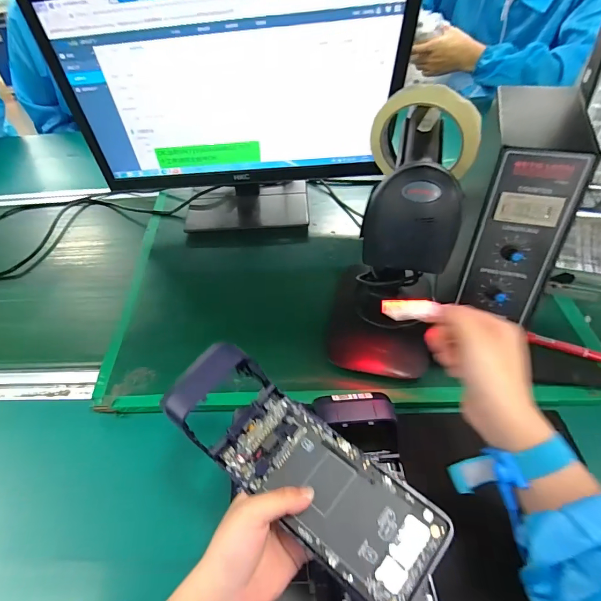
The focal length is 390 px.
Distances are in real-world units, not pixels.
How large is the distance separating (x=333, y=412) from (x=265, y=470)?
115 mm

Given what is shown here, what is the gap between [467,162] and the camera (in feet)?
1.281

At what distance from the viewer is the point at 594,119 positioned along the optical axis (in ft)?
1.367

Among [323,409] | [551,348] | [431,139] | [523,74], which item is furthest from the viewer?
[523,74]

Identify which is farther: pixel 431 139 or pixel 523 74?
pixel 523 74

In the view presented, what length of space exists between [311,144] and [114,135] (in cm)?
28.8

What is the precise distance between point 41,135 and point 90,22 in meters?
0.832

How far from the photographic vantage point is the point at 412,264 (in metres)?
0.326

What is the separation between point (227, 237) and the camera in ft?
2.173

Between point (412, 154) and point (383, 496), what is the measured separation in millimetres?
271

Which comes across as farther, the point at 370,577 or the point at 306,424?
the point at 306,424

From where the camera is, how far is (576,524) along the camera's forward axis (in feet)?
0.842

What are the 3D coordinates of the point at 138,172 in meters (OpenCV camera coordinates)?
(-0.261, -0.198, 0.594)

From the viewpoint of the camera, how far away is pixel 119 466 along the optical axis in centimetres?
128.8

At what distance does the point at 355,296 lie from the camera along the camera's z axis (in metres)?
0.511

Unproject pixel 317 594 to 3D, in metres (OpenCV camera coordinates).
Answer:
(0.012, 0.246, 0.308)

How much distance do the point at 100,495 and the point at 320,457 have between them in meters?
1.311

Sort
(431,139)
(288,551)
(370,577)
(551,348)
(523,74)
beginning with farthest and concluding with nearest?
(523,74), (551,348), (431,139), (288,551), (370,577)

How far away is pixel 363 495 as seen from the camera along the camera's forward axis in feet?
0.915

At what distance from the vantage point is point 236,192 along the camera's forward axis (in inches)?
26.95

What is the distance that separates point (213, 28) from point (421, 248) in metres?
0.355

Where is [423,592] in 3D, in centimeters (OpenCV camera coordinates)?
(9.8, 24.1, 31.5)

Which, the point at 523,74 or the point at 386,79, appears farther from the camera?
the point at 523,74
